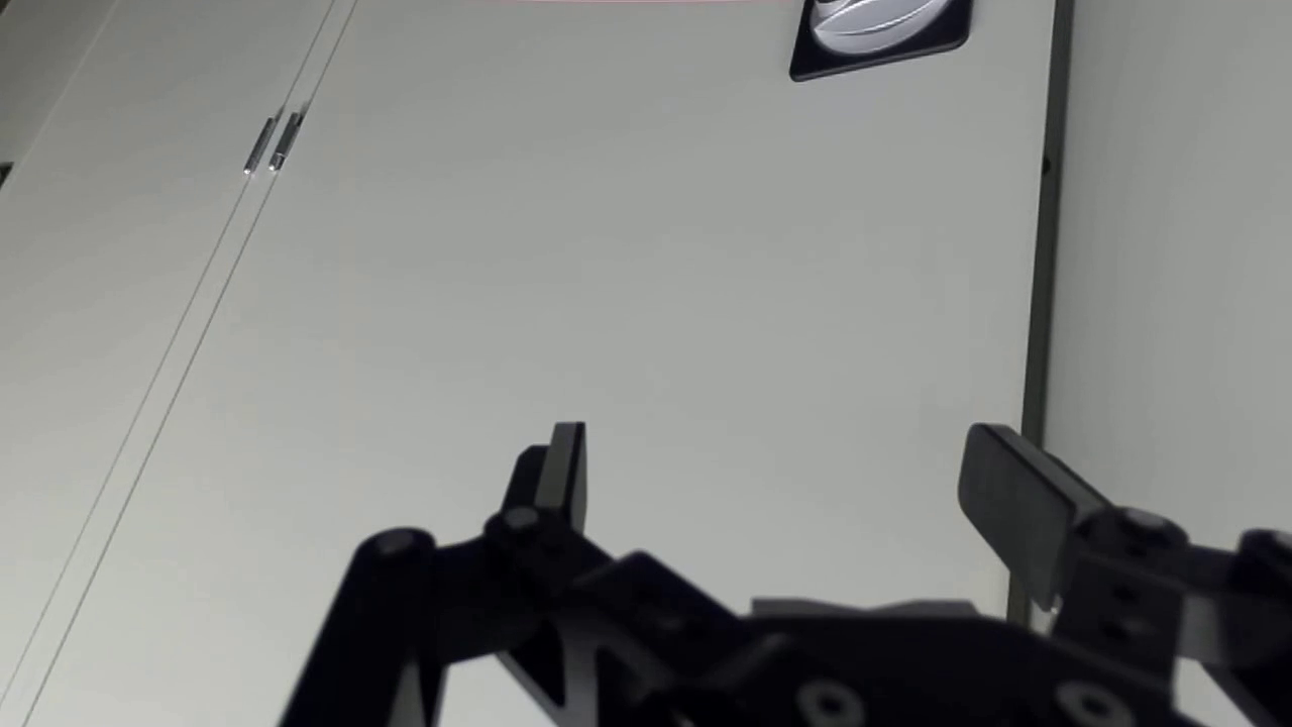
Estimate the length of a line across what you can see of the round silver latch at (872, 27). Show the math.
True size: about 5.7 cm
Edges: (811, 27), (926, 27)
Apparent size = 926 - 811 = 115 px
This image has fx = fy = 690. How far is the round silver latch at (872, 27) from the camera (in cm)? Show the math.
Distance from the camera = focal length * true size / apparent size = 690 * 5.7 / 115 = 34.2 cm
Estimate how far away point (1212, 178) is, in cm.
28.6
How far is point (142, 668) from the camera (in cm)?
47.4
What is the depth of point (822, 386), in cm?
31.4
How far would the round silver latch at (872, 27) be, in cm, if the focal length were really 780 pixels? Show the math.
Distance from the camera = focal length * true size / apparent size = 780 * 5.7 / 115 = 38.7 cm
